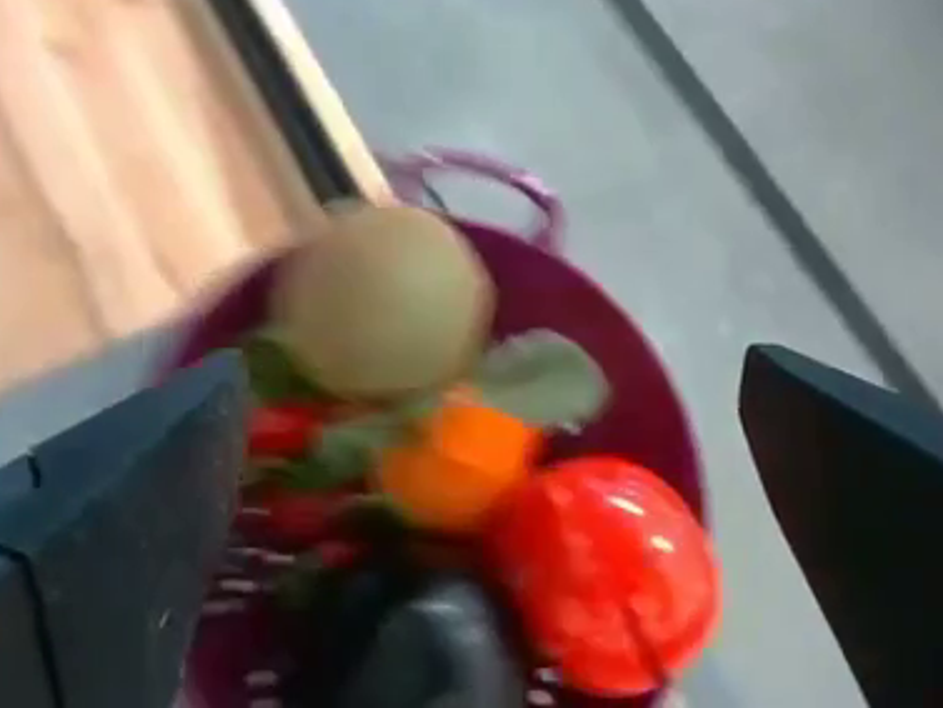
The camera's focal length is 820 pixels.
> Does the fruit seen at x=383, y=286 have a width larger than 1.7 inches? Yes or no?
Yes.
